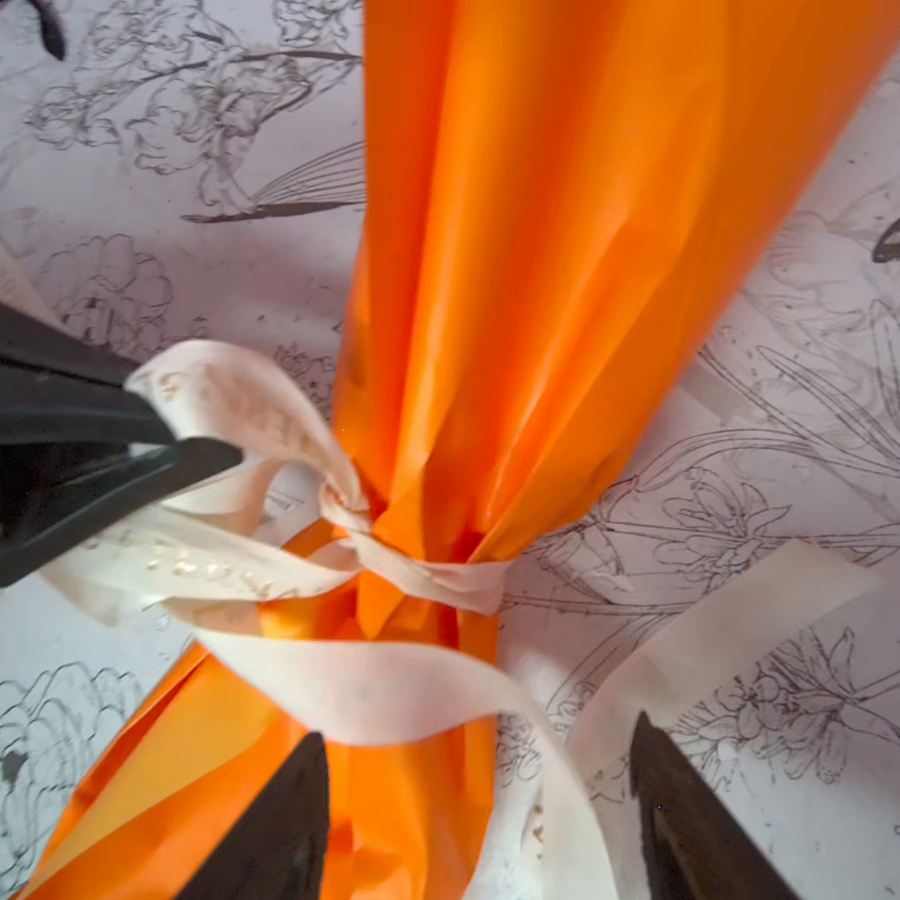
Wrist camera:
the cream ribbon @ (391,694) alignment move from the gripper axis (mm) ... left 22 / down 26
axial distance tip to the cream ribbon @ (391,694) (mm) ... 37
